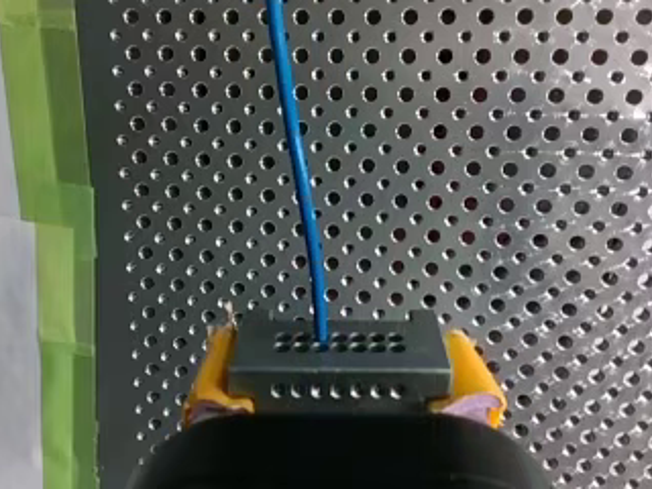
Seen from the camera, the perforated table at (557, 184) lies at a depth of 13.6in.
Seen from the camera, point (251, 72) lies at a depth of 14.2in.
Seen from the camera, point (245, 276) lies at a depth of 15.2in.
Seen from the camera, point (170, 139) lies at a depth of 14.7in.
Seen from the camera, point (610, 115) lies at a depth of 13.2in.
